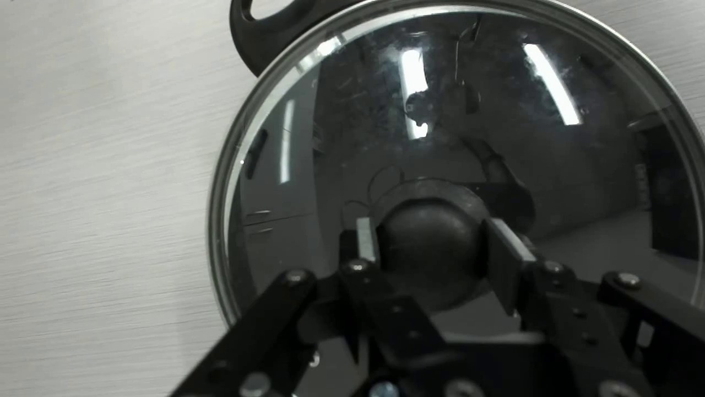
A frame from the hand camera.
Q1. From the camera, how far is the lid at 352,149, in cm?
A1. about 20.4 centimeters

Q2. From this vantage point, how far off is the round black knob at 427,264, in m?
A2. about 0.158 meters

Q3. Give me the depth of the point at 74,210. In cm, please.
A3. about 40.0 centimeters

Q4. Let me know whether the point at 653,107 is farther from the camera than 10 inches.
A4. no

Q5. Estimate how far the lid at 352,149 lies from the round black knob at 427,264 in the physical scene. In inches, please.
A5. about 2.9 inches

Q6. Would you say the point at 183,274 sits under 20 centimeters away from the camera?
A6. no

